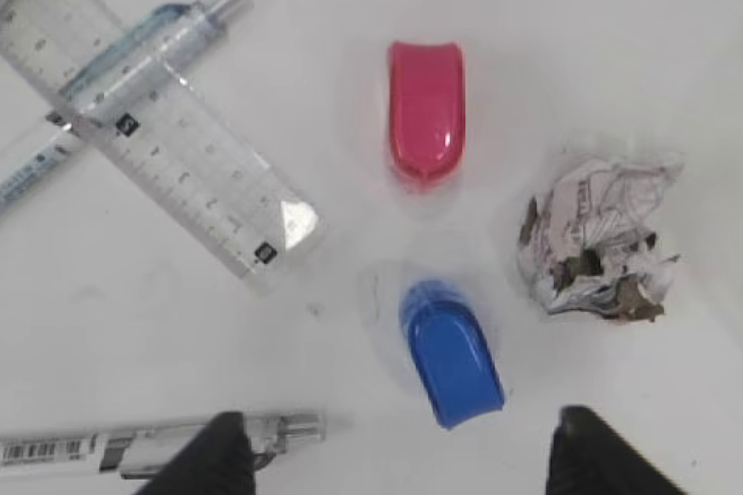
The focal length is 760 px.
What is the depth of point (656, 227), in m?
0.226
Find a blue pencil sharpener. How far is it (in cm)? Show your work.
Pixel: (450, 354)
Edges: (424, 283), (474, 414)
Size in pixels = sqrt((474 - 424)**2 + (414 - 283)**2) = 140 px
Real size ~ 3.8 cm
Distance = focal length * real size / size in pixels = 760 * 3.8 / 140 = 20.6 cm
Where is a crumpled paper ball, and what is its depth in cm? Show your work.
Pixel: (597, 235)
Edges: (592, 314), (606, 159)
Size in pixels = sqrt((606 - 592)**2 + (314 - 159)**2) = 156 px
Real size ~ 4.2 cm
Distance = focal length * real size / size in pixels = 760 * 4.2 / 156 = 20.5 cm
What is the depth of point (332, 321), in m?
0.224
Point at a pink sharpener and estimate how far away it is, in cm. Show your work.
Pixel: (424, 109)
Edges: (426, 45), (426, 188)
Size in pixels = 188 - 45 = 143 px
Real size ~ 3.6 cm
Distance = focal length * real size / size in pixels = 760 * 3.6 / 143 = 19.1 cm
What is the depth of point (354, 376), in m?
0.226
